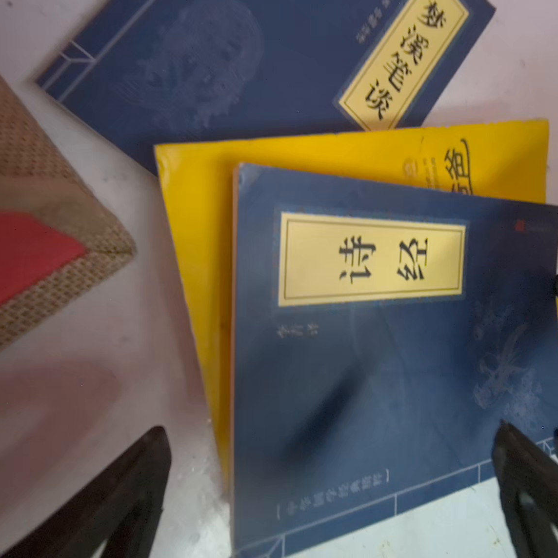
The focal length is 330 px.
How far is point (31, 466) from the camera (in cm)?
11.2
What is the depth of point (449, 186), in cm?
16.2
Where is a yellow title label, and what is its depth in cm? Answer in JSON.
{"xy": [347, 260], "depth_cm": 12.8}
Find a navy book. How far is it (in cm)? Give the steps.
Location: (396, 341)
Endpoints: (397, 514), (401, 186)
Size in the image = √((401 - 397)² + (514 - 186)²) = 328 px
Actual size ≈ 13.0 cm
Distance = focal length × actual size / size in the image = 330 × 13.0 / 328 = 13.1 cm
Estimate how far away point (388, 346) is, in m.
0.138
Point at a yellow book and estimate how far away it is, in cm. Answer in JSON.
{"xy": [487, 160], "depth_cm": 17.3}
